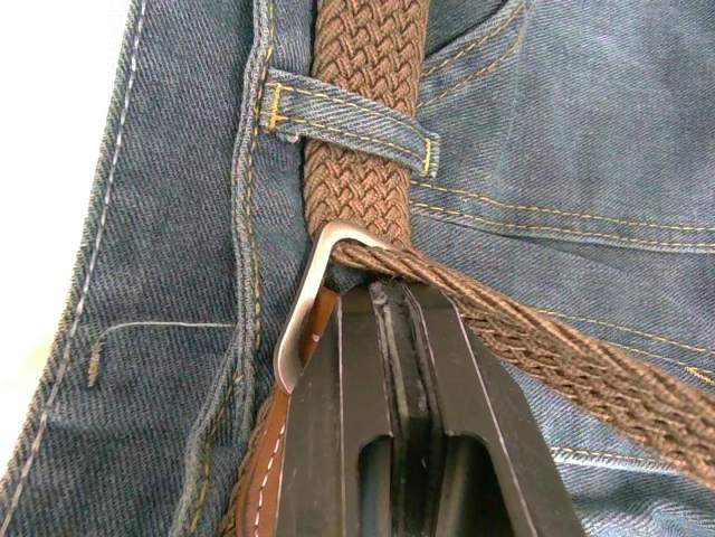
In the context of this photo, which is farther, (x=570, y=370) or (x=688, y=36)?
(x=688, y=36)

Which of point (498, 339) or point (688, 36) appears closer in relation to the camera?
point (498, 339)

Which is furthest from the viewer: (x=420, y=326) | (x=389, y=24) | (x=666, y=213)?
(x=666, y=213)

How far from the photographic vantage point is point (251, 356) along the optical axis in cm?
8.8

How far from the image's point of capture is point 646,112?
0.130m

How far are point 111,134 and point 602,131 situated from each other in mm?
126

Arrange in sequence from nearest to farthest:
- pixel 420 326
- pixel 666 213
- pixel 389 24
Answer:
pixel 420 326 → pixel 389 24 → pixel 666 213

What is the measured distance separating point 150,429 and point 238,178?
5.2 centimetres

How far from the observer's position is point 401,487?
60mm

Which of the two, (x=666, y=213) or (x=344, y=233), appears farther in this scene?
(x=666, y=213)

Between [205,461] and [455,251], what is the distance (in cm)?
7.1

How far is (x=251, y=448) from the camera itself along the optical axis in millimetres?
82

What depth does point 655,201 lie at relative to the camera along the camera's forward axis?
4.95 inches

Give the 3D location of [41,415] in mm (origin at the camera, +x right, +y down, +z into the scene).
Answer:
(-56, 27, 77)

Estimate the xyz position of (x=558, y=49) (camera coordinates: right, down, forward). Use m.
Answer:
(0.055, -0.059, 0.120)

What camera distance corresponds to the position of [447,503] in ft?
0.198

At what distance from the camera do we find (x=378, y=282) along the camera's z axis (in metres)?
0.086

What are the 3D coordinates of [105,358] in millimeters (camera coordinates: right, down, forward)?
(-47, 18, 82)

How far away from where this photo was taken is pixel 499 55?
11.3cm

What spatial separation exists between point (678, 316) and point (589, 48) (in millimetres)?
79

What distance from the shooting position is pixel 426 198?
0.107m

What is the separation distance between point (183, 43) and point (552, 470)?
0.101 m
